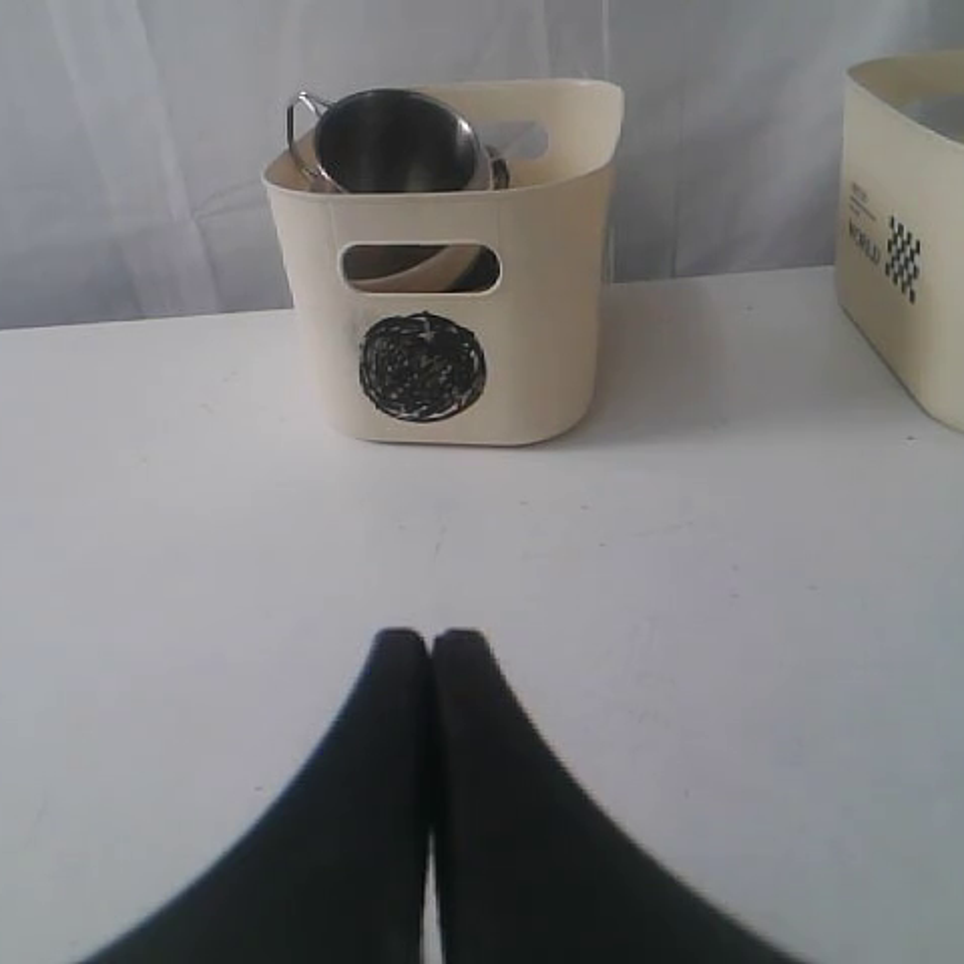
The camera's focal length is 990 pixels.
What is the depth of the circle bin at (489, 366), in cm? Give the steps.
Real span ≈ 15.7 cm
Edges: (284, 263), (601, 263)
Apparent span = 601 - 284 = 317 px
Depth = focal length * real span / apparent span = 990 * 15.7 / 317 = 49.0 cm
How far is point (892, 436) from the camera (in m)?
0.502
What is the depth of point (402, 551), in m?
0.456
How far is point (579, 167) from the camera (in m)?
0.643
